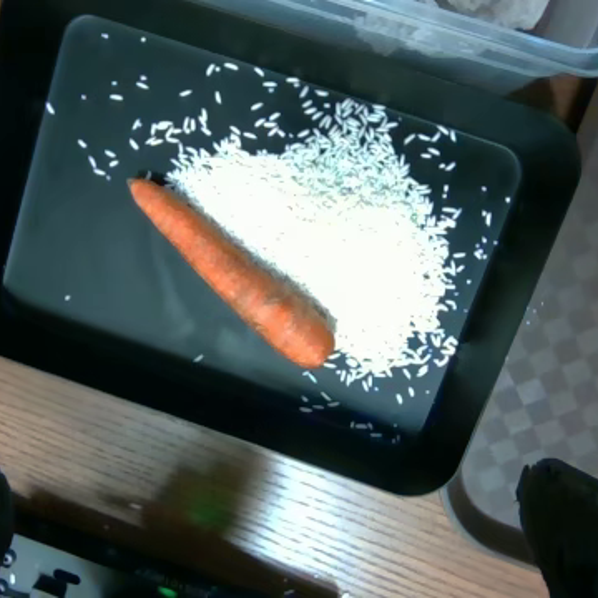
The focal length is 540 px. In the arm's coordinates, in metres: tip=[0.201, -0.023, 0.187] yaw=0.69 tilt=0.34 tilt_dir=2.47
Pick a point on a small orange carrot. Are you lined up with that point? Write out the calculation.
Small orange carrot: pixel (278, 313)
Going straight down, the gripper lands at: (285, 325)
Gap right in the picture ≈ -0.004 m
Gap up in the picture ≈ 0.006 m
Picture right, in the arm's axes = (cos(yaw), sin(yaw)) = (cos(0.69), sin(0.69)) = (0.771, 0.637)
Picture up, in the arm's axes = (-sin(yaw), cos(yaw)) = (-0.637, 0.771)
Move = gap right × picture right + gap up × picture up = -0.004 × (0.771, 0.637) + 0.006 × (-0.637, 0.771) = (-0.007, 0.002) m
New position = tip + move = (0.201, -0.023) + (-0.007, 0.002) = (0.194, -0.021) m
Length of the move = √((-0.007)² + 0.002²) = 0.007 m
Lined up (within 0.02 m)? 0.007 < 0.02, so yes
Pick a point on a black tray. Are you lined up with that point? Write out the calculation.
Black tray: pixel (52, 241)
Going straight down, the gripper lands at: (285, 325)
Gap right in the picture ≈ -0.130 m
Gap up in the picture ≈ 0.040 m
Picture right, in the arm's axes = (cos(yaw), sin(yaw)) = (cos(0.69), sin(0.69)) = (0.771, 0.637)
Picture up, in the arm's axes = (-sin(yaw), cos(yaw)) = (-0.637, 0.771)
Move = gap right × picture right + gap up × picture up = -0.130 × (0.771, 0.637) + 0.040 × (-0.637, 0.771) = (-0.126, -0.052) m
New position = tip + move = (0.201, -0.023) + (-0.126, -0.052) = (0.075, -0.075) m
Length of the move = √((-0.126)² + (-0.052)²) = 0.136 m
Lined up (within 0.02 m)? 0.136 ≥ 0.02, so no
